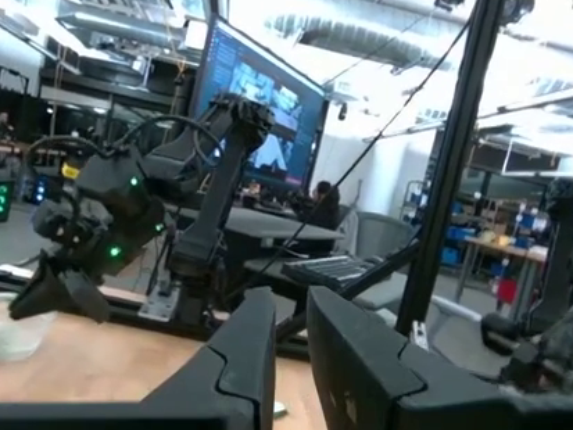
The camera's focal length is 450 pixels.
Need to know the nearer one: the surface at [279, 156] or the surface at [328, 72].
the surface at [279, 156]

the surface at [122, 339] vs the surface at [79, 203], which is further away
the surface at [122, 339]

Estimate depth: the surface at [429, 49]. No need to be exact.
15 feet

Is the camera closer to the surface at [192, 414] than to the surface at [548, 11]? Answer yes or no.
yes

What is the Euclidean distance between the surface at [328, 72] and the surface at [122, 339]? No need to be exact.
15 feet

